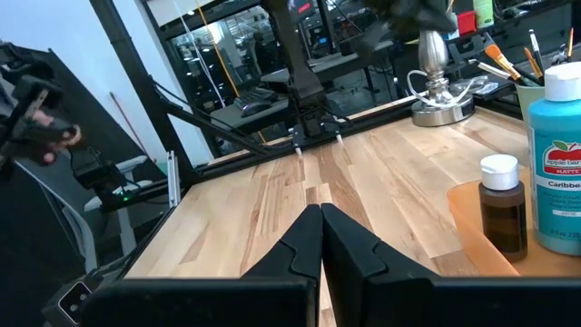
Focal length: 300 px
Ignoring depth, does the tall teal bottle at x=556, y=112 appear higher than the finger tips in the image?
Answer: Yes.
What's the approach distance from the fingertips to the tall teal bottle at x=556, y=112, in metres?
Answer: 0.122 m.
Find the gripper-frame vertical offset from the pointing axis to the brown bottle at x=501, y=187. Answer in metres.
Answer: 0.050 m down.
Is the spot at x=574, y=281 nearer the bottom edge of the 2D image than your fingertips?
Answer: Yes.
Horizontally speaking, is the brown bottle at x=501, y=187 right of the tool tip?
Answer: Yes.
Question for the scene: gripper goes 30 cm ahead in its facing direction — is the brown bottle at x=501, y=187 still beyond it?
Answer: No.
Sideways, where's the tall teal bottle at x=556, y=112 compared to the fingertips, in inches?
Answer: 7.2 in right.
